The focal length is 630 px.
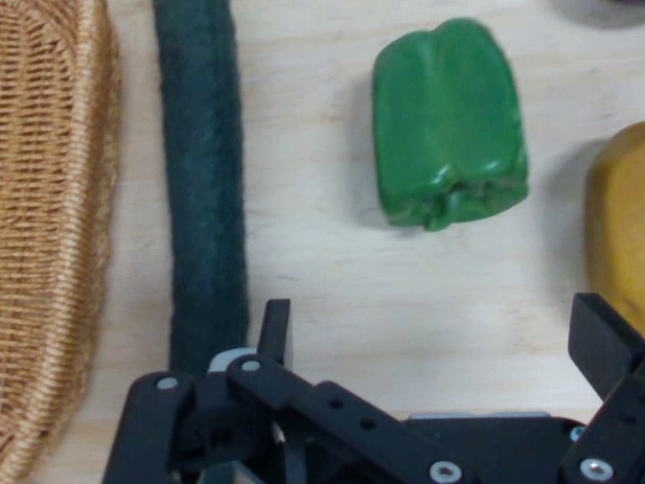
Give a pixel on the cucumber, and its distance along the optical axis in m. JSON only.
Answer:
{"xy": [205, 180], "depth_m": 0.286}

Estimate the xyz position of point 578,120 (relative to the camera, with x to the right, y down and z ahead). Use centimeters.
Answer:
(12.3, -5.8, 30.6)

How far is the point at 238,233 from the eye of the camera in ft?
0.946

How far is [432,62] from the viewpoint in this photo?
0.262 metres

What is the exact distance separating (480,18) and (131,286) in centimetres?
22.3

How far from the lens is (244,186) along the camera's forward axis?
323mm

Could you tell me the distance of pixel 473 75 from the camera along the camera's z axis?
25.6 cm

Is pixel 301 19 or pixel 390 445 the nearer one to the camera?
pixel 390 445

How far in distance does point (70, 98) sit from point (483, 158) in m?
0.222

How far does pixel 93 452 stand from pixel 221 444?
8.06 inches

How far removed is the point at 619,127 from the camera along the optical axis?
30.3 centimetres

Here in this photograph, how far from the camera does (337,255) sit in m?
0.309

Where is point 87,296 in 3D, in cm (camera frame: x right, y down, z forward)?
(-9.9, 2.3, 26.9)

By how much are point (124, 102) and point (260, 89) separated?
7.4 centimetres

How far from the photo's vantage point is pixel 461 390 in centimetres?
28.8

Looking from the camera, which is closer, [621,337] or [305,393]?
[305,393]

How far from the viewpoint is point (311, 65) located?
1.087 feet
